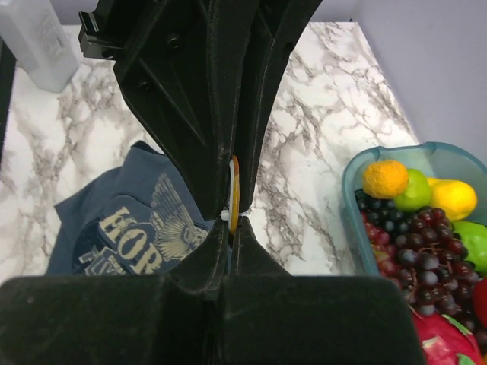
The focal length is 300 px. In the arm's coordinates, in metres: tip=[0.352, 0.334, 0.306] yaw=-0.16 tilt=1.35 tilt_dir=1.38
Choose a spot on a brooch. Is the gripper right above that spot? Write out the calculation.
Brooch: pixel (233, 185)
Spot straight below the gripper: (207, 295)
Gap right in the image ≈ -0.002 m
Gap up in the image ≈ 0.009 m
Image right, in the arm's axes = (cos(yaw), sin(yaw)) = (cos(-0.16), sin(-0.16)) = (0.987, -0.159)
Image up, in the arm's axes = (-sin(yaw), cos(yaw)) = (0.159, 0.987)
Move = gap right · image right + gap up · image up = -0.002 · (0.987, -0.159) + 0.009 · (0.159, 0.987) = (-0.001, 0.009) m
Target = tip + move = (0.352, 0.334) + (-0.001, 0.009) = (0.351, 0.343) m
Length of the move = √((-0.001)² + 0.009²) = 0.009 m
Lined up (within 0.02 m)? 0.009 < 0.02, so yes
